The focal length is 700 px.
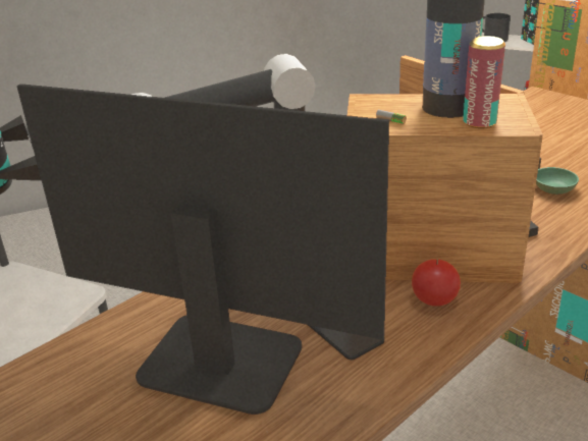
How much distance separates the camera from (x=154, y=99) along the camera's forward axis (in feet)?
2.84

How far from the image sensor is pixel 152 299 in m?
1.22

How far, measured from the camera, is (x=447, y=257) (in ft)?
3.93

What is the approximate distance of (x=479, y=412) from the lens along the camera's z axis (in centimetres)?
219.6

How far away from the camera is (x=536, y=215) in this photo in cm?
139.8

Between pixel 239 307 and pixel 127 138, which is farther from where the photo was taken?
pixel 239 307

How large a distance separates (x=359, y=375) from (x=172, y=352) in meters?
0.29

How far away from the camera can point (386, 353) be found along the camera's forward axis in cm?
107.3

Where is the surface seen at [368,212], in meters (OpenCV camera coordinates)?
(0.090, -0.010, 0.838)

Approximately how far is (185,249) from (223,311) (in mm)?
112

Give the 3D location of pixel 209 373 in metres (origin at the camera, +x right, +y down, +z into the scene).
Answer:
(-0.126, 0.228, 1.041)

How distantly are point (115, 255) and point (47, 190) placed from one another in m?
0.14

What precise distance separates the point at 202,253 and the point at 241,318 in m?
0.27

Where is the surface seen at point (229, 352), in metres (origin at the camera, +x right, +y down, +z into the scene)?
(-0.095, 0.195, 1.030)

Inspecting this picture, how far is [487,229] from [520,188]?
0.09 m

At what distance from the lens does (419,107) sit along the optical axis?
1.19 metres

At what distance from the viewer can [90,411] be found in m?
1.00

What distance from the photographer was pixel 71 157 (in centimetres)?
96.3

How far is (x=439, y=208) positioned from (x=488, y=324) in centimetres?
20.3
